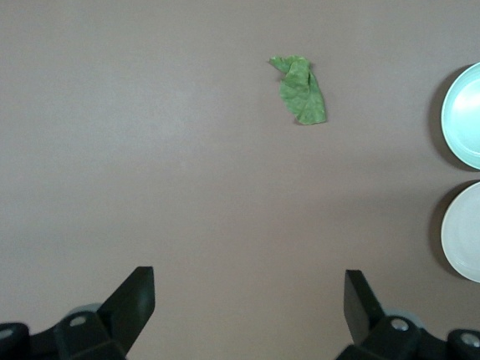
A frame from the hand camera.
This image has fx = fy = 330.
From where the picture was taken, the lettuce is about 58.2 cm away.
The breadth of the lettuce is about 7.0 cm.
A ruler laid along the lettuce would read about 12.8 cm.
